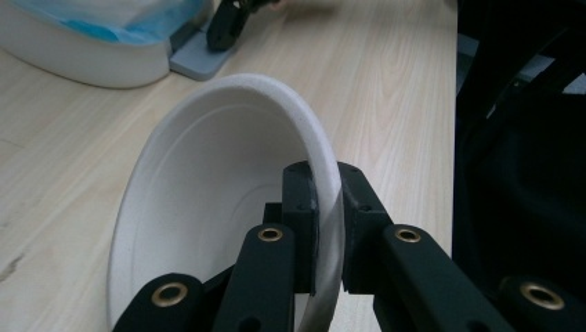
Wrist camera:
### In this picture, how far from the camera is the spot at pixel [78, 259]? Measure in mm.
Approximately 183 mm.

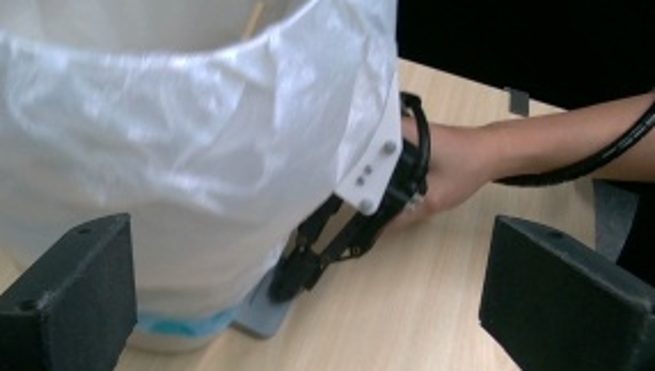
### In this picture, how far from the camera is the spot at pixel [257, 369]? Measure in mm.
Approximately 337 mm.

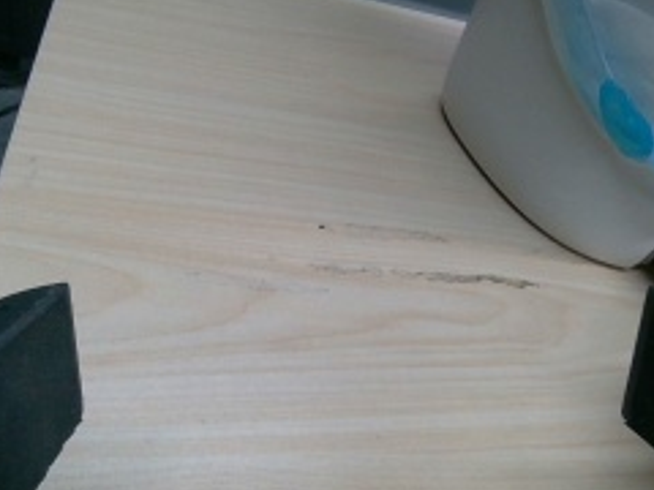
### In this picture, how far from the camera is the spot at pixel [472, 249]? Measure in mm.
Approximately 258 mm.

